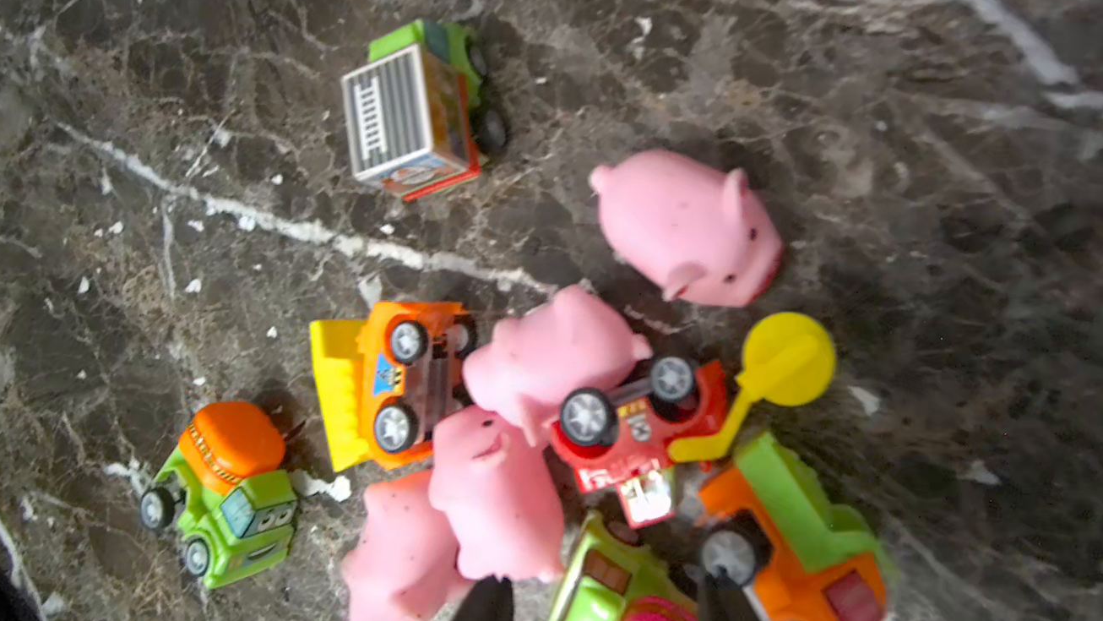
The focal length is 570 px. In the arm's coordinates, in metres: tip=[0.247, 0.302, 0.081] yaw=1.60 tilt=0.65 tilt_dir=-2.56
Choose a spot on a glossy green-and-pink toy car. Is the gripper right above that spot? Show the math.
Glossy green-and-pink toy car: at (594, 603)
Where the gripper would land: (671, 509)
Error right in the image ≈ -0.017 m
Error up in the image ≈ -0.020 m
Image right, in the arm's axes = (cos(yaw), sin(yaw)) = (cos(1.60), sin(1.60)) = (-0.029, 1.000)
Image up, in the arm's axes = (-sin(yaw), cos(yaw)) = (-1.000, -0.029)
Move = error right × image right + error up × image up = -0.017 × (-0.029, 1.000) + (-0.020) × (-1.000, -0.029) = (0.020, -0.016) m
Goal = tip + move = (0.247, 0.302) + (0.020, -0.016) = (0.267, 0.286) m
Distance to move = √(0.020² + (-0.016)²) = 0.026 m
Lined up (within 0.02 m)? 0.026 ≥ 0.02, so no
